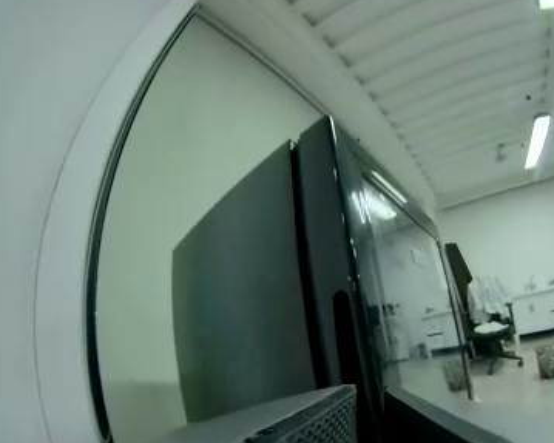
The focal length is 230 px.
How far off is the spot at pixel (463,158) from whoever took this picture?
About 274.3 cm.
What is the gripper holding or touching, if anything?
No gripper fingers can be clearly made out, and nothing is seen being held.
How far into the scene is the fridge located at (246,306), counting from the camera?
About 20.5 cm.
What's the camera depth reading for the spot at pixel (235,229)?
About 25.5 cm.
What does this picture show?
A tilted, wide-angle view of a large dark appliance-like box with a glossy front standing by a pale wall, with a bright white room and an office chair in the background.
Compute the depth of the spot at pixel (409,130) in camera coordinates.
About 252.0 cm.
